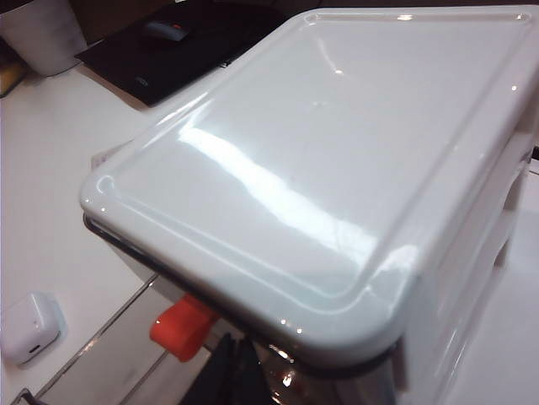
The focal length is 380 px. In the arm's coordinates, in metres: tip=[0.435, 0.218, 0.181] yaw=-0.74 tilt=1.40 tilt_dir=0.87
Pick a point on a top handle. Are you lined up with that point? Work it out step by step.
Top handle: pixel (181, 324)
Going straight down, the gripper lands at: (238, 350)
Error right in the picture ≈ -0.023 m
Error up in the picture ≈ 0.017 m
Picture right, in the arm's axes = (cos(yaw), sin(yaw)) = (cos(-0.74), sin(-0.74)) = (0.738, -0.674)
Picture up, in the arm's axes = (-sin(yaw), cos(yaw)) = (0.674, 0.738)
Move = error right × picture right + error up × picture up = -0.023 × (0.738, -0.674) + 0.017 × (0.674, 0.738) = (-0.006, 0.028) m
New position = tip + move = (0.435, 0.218) + (-0.006, 0.028) = (0.429, 0.246) m
Distance to move = √((-0.006)² + 0.028²) = 0.029 m
Lined up (within 0.02 m)? 0.029 ≥ 0.02, so no
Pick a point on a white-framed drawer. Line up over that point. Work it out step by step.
White-framed drawer: pixel (337, 169)
Going straight down, the gripper lands at: (238, 350)
Error right in the picture ≈ 0.032 m
Error up in the picture ≈ 0.050 m
Picture right, in the arm's axes = (cos(yaw), sin(yaw)) = (cos(-0.74), sin(-0.74)) = (0.738, -0.674)
Picture up, in the arm's axes = (-sin(yaw), cos(yaw)) = (0.674, 0.738)
Move = error right × picture right + error up × picture up = 0.032 × (0.738, -0.674) + 0.050 × (0.674, 0.738) = (0.057, 0.015) m
New position = tip + move = (0.435, 0.218) + (0.057, 0.015) = (0.492, 0.233) m
Distance to move = √(0.057² + 0.015²) = 0.059 m
Lined up to begin with (within 0.02 m)? 0.059 ≥ 0.02, so no
